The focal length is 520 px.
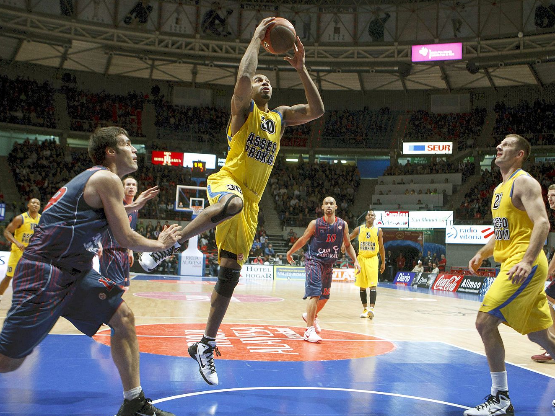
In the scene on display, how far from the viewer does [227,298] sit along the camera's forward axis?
14.6ft

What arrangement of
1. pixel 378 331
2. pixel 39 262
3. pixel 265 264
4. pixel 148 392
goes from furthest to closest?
1. pixel 265 264
2. pixel 378 331
3. pixel 148 392
4. pixel 39 262

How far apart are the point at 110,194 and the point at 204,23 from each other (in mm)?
26650

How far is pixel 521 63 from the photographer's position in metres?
25.1

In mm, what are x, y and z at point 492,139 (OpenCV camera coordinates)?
(13433, -4299, 31803)

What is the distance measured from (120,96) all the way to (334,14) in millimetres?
14965

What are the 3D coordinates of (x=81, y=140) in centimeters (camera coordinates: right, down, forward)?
(-1273, -435, 3401)

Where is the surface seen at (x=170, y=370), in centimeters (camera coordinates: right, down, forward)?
(-110, 167, 536)

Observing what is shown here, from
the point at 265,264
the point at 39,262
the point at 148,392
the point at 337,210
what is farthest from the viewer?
the point at 337,210

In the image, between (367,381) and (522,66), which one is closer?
(367,381)

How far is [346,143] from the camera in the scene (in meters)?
34.9

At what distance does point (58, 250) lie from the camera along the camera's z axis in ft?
11.1

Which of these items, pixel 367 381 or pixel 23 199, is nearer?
pixel 367 381

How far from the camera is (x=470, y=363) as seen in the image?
6.22m

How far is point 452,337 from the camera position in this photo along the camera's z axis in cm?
835

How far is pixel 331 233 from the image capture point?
26.8ft

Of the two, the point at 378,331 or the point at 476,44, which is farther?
the point at 476,44

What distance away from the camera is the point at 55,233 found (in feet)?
11.1

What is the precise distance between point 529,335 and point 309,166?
3063 cm

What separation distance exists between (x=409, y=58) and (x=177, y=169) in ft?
49.6

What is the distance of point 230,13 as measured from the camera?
91.9ft

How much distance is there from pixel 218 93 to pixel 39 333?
33863 mm

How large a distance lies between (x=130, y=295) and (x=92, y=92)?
78.6 feet
